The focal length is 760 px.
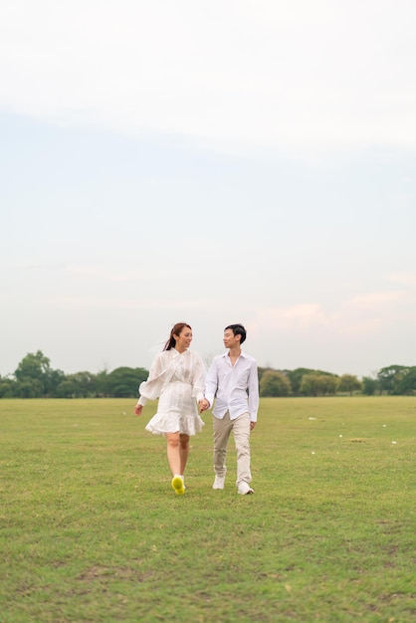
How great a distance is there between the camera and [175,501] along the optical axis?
9.62 metres

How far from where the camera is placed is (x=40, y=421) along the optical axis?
106 ft

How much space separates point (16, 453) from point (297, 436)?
365 inches

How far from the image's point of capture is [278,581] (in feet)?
19.2

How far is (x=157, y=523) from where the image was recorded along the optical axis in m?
8.05

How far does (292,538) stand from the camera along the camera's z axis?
7328 millimetres

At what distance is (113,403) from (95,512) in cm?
5996

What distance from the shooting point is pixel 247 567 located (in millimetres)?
6238

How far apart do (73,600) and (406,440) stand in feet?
53.8

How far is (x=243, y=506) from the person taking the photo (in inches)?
360

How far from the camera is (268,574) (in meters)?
6.05

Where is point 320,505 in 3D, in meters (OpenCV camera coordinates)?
(1.40, 2.39, 9.38)

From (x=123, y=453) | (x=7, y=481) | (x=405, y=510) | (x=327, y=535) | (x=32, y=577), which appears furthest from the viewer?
(x=123, y=453)

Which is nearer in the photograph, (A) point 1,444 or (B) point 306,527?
(B) point 306,527

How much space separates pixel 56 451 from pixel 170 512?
30.1 feet

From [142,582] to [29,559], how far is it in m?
1.32

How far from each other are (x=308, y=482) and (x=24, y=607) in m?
6.94

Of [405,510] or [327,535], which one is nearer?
[327,535]

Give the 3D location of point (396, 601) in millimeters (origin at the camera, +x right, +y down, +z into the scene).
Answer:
(1355, 2084, 5449)

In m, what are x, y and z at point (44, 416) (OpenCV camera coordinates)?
(-8.07, 5.18, 37.41)

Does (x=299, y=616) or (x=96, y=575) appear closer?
(x=299, y=616)

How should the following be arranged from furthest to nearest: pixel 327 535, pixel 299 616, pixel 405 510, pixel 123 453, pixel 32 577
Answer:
pixel 123 453 → pixel 405 510 → pixel 327 535 → pixel 32 577 → pixel 299 616

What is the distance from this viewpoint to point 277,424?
30469 millimetres
